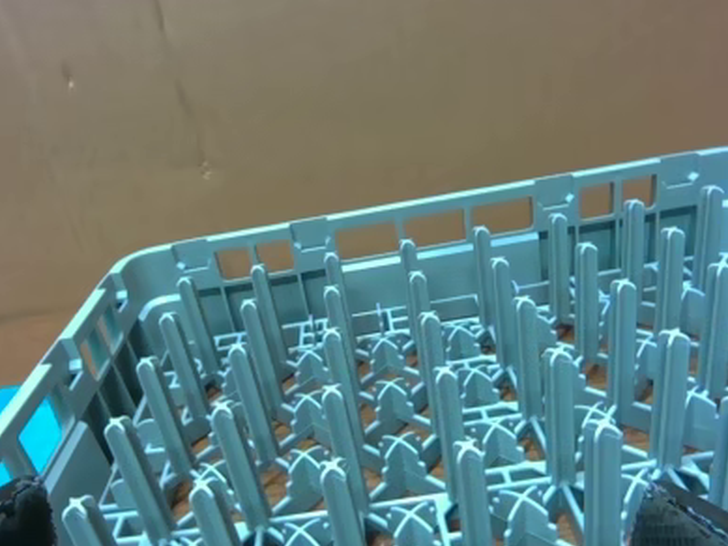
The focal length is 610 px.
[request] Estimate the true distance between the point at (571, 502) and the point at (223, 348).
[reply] around 28.9 centimetres
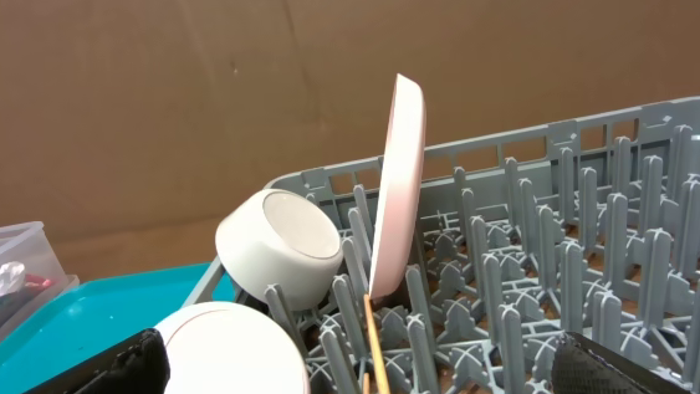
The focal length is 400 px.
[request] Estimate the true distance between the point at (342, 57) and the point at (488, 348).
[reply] around 42.7 centimetres
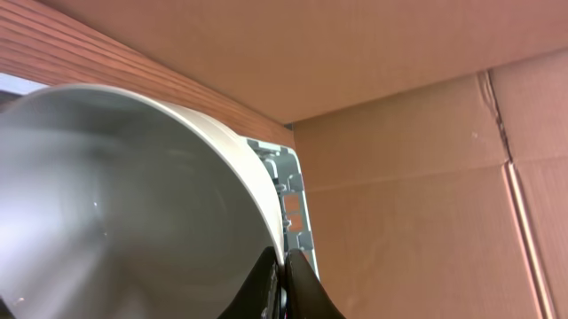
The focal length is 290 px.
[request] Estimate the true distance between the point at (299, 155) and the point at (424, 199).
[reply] around 30.5 centimetres
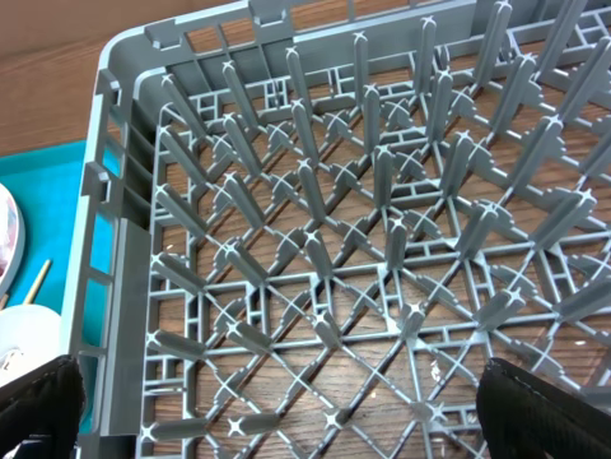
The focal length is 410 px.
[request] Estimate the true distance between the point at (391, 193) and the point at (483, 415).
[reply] around 26.5 centimetres
